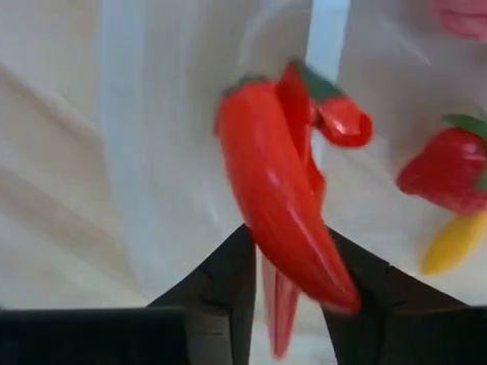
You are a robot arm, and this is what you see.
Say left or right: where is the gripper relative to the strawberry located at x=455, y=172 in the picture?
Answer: left
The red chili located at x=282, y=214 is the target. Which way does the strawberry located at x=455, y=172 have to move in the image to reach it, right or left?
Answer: left
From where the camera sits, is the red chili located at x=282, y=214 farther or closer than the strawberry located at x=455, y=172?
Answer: closer
